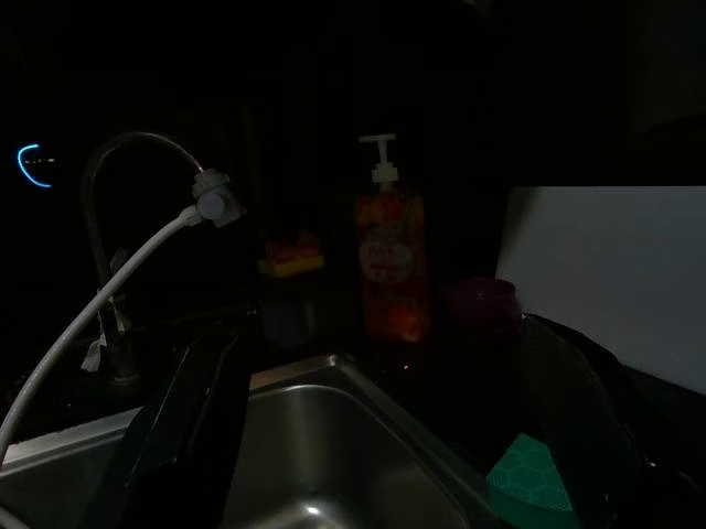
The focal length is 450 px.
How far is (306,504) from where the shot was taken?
56.4cm

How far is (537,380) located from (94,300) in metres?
0.446

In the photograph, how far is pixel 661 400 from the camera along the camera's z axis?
0.411 metres

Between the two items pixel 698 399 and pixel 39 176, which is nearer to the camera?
pixel 698 399

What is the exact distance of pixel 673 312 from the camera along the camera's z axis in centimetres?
44.1

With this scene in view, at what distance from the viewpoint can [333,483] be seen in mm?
552

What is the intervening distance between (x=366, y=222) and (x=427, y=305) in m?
0.137

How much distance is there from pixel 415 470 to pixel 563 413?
363 mm

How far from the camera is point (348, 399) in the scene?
21.08 inches

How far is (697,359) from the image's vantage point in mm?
420

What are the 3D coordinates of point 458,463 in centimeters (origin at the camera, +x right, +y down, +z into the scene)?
(9.2, 17.5, 37.8)

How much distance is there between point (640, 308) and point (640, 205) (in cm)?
11.1

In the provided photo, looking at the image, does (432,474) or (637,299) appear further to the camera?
(637,299)

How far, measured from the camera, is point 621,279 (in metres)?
0.487

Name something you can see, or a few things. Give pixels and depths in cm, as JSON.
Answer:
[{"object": "green sponge", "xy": [535, 481], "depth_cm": 29.5}]

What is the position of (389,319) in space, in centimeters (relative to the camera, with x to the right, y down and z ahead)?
(5.1, 7.8, 58.2)

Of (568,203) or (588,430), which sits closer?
(588,430)

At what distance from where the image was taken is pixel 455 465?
1.245 feet
